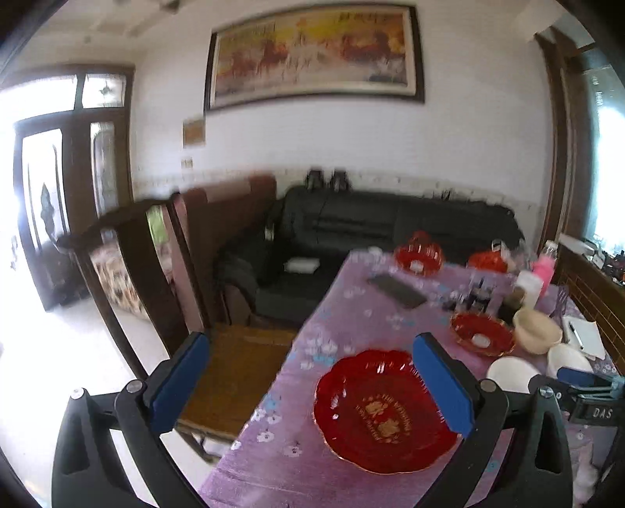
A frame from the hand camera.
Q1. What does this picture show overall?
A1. A wide-angle view from a gripper shows a living room with a cloth-covered table holding red dishes and bowls, a wooden chair, a dark sofa and a large framed picture on the wall.

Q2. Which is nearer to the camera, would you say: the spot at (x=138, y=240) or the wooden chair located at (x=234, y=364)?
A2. The spot at (x=138, y=240) is the nearer one.

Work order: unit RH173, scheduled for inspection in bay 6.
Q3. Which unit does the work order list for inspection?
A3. The work order lists unit RH173.

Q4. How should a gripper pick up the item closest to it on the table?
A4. Grip the rim gently, keep it level

